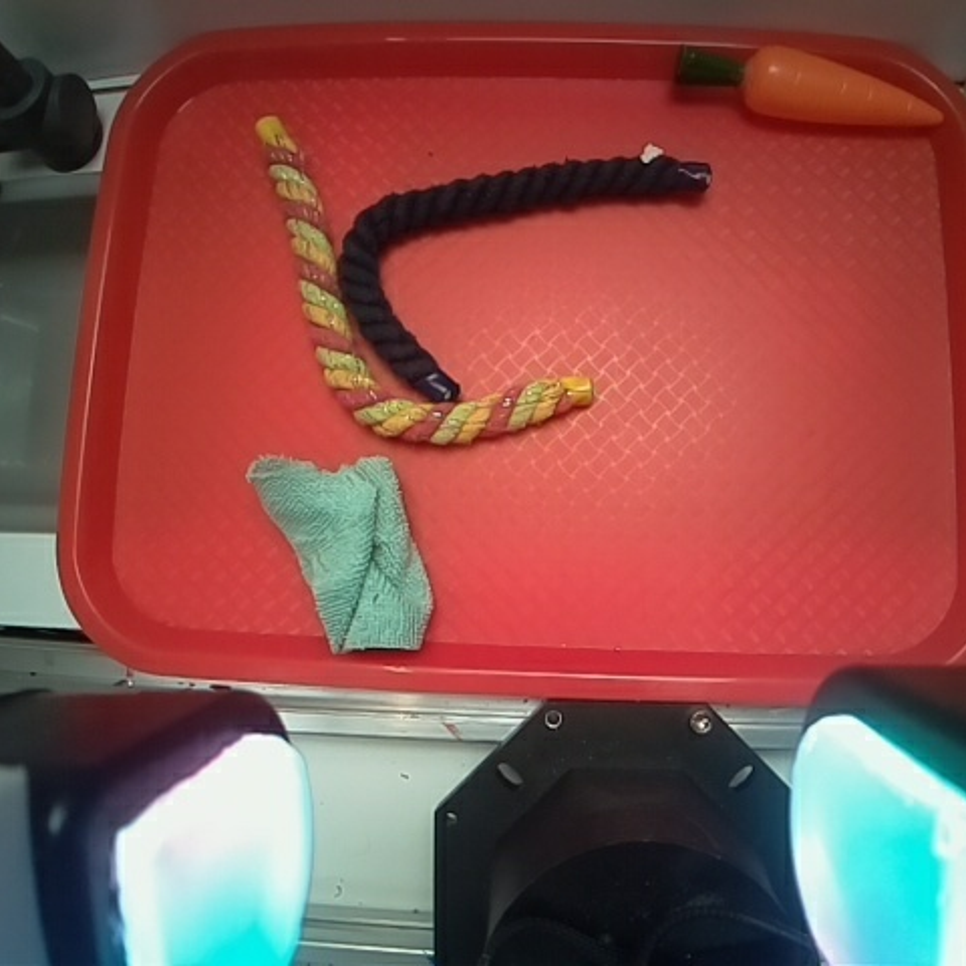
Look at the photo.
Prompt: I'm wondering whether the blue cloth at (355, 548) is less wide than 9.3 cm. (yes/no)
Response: yes

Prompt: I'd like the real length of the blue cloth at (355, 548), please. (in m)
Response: 0.08

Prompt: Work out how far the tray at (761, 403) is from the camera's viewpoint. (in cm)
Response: 28

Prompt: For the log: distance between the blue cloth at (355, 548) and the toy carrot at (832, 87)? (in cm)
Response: 28

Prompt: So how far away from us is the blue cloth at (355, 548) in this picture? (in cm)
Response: 26

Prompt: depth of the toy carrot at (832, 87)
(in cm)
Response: 27

